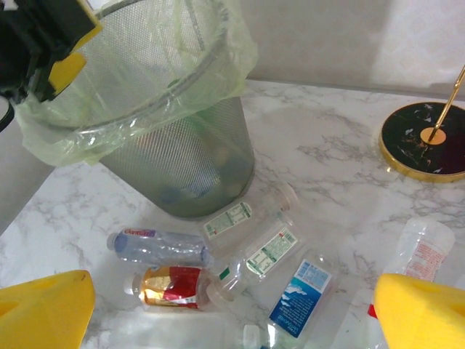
Operator: What would the blue-and-white label at (291, 313) measure tip to tip in centimeters? Tell me briefly.
Robot: Around 8.8 centimeters long.
Operator: Now find how far the blue-and-white label at (291, 313) is from the white cap at (251, 334). Answer in centimeters. Answer in a sentence.
Robot: It comes to 6.2 centimeters.
Operator: Planning a pinch grasp on the blue-and-white label at (291, 313): how wide is it in centimeters? Tell me briefly.
Robot: Just about 3.9 centimeters.
Operator: What's the depth of the blue-and-white label at (291, 313) in this frame in centimeters? Answer in a sentence.
Robot: It's roughly 35.1 centimeters from the lens.
